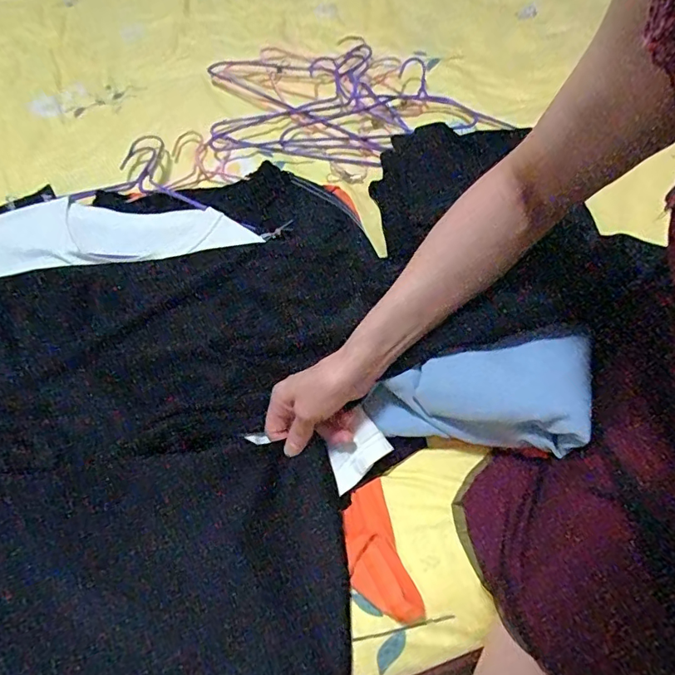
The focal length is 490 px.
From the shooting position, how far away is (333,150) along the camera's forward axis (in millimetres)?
750

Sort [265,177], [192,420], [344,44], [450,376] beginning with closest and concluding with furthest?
[450,376] → [192,420] → [265,177] → [344,44]

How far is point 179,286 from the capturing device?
574 mm

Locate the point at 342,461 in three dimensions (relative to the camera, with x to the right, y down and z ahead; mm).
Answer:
(4, 118, 468)

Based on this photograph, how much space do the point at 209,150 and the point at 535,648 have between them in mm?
722

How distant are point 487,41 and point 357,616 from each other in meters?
0.967

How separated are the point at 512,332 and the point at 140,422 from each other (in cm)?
39.9

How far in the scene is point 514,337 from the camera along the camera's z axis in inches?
17.92

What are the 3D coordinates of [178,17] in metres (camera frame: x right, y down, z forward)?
(-0.323, -0.649, 0.999)

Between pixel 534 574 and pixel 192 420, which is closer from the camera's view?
pixel 534 574

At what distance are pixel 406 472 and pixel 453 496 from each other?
0.048m

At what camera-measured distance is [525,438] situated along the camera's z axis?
0.444 m

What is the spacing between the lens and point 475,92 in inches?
32.07

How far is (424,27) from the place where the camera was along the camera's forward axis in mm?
942

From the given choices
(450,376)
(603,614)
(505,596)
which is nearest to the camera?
(603,614)

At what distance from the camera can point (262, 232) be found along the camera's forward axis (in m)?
0.623

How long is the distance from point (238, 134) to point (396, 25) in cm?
43.0

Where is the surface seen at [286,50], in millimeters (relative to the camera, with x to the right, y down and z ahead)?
(-94, -527, 902)

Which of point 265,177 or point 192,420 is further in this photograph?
point 265,177

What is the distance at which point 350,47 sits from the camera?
89.3 centimetres

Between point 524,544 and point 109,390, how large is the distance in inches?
17.48

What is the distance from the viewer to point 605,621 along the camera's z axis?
346mm

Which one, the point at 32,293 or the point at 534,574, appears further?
the point at 32,293
